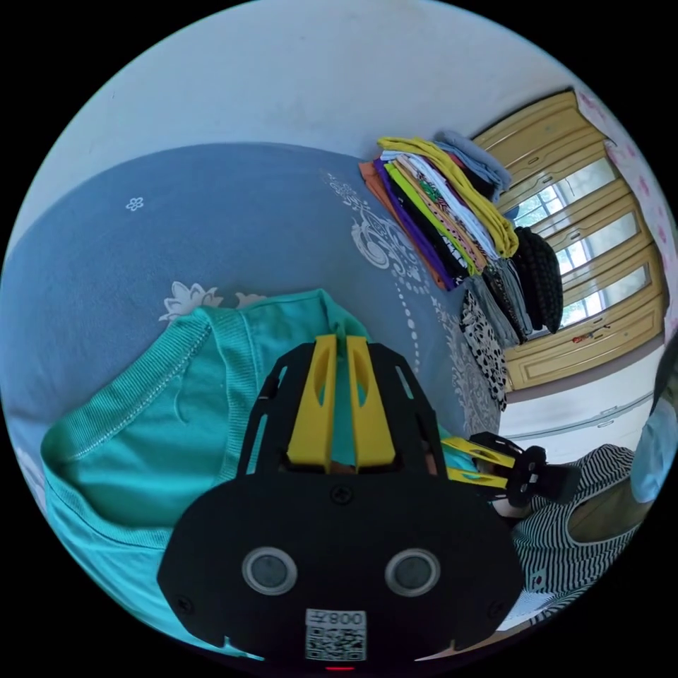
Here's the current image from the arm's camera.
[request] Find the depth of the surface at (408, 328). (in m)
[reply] 0.666 m.
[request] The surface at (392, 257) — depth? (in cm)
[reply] 74.4 cm.
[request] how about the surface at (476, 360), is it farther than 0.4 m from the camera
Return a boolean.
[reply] True
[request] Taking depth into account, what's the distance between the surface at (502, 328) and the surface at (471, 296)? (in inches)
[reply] 21.2 in.
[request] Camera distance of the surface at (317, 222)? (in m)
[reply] 0.540 m.
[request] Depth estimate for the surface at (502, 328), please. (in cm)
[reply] 136.9 cm.
